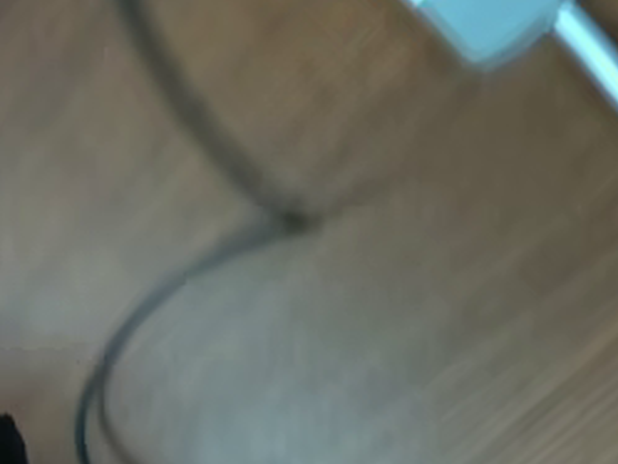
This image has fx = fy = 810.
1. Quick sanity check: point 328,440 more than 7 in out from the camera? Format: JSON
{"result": true}
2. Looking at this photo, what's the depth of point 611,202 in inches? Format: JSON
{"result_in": 10.5}
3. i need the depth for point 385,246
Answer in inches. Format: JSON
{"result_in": 11.9}
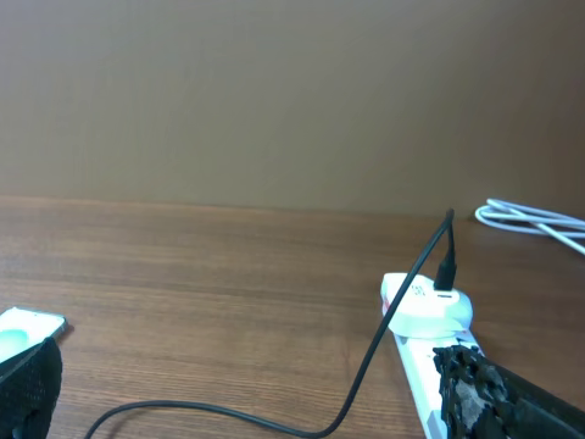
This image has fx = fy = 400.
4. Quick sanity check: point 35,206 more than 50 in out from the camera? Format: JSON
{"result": false}
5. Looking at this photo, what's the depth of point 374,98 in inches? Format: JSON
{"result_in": 22.6}
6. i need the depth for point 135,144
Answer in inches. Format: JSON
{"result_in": 23.4}
